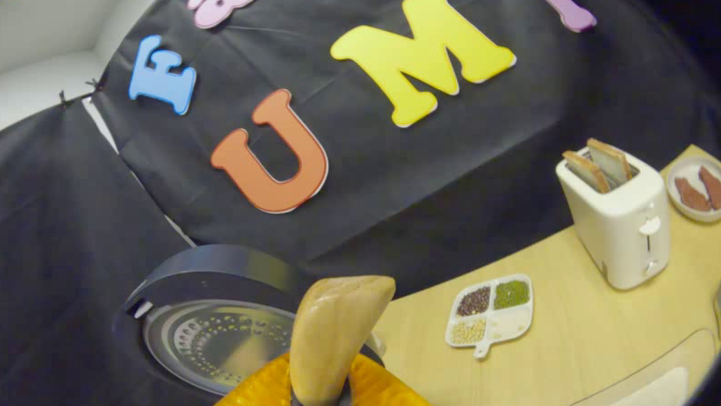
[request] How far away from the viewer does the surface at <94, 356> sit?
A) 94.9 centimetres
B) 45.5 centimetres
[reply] B
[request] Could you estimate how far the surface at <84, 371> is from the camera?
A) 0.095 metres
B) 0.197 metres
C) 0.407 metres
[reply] C
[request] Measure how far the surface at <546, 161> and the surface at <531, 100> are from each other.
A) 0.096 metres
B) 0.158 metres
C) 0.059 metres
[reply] B
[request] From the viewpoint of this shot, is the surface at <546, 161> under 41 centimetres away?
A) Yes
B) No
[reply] B
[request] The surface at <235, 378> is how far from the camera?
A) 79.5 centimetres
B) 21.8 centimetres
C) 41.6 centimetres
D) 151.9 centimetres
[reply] B
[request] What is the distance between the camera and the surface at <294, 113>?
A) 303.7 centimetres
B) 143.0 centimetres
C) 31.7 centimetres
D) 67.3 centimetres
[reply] D
